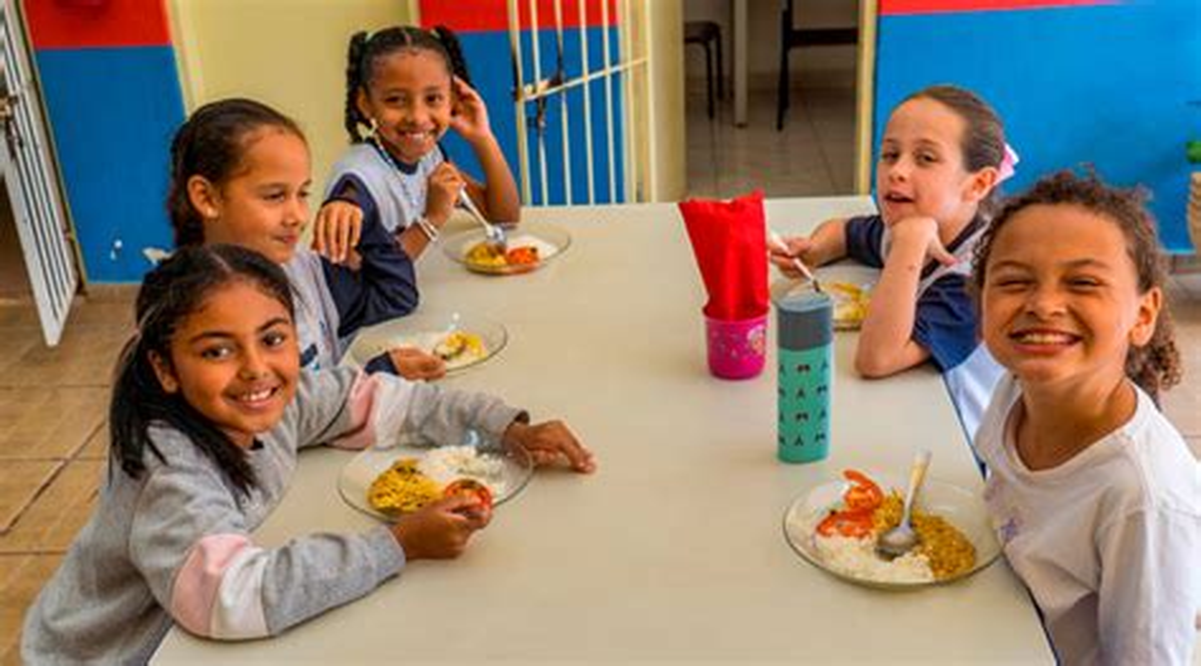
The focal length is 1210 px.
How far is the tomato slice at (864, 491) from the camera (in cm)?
133.2
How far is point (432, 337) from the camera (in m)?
1.865
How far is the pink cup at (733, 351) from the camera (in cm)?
163.2
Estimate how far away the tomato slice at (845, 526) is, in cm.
128.1
